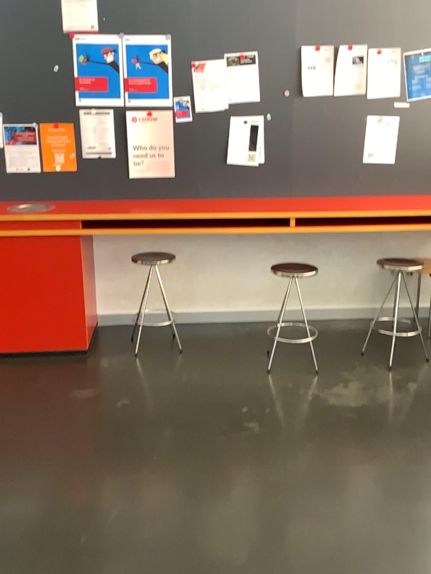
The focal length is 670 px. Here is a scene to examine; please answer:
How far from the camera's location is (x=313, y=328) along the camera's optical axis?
4.62 meters

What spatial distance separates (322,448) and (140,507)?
0.90 metres

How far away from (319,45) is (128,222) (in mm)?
1657

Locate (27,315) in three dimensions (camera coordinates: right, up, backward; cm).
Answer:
(-114, -18, -408)

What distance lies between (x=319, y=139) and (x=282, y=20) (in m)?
0.79

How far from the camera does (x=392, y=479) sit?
2.83 meters

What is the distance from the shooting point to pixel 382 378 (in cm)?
382

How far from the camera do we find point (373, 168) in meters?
4.41

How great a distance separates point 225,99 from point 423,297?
6.53ft

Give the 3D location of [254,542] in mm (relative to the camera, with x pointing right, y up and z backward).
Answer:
(139, -925, -2462)

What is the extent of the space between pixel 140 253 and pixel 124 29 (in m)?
1.44

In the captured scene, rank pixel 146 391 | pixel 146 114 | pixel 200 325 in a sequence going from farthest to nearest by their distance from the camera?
pixel 200 325 → pixel 146 114 → pixel 146 391

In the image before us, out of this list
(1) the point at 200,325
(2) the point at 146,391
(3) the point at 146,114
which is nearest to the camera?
(2) the point at 146,391

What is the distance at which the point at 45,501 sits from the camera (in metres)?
2.71

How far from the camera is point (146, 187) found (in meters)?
4.35

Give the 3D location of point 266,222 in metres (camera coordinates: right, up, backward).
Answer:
(0.32, 0.41, -4.17)

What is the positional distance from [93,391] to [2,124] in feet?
5.95

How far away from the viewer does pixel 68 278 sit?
4.02 m

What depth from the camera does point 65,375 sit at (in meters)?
3.89

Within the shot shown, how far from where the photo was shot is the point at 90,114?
422 centimetres

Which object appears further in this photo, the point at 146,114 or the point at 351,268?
the point at 351,268
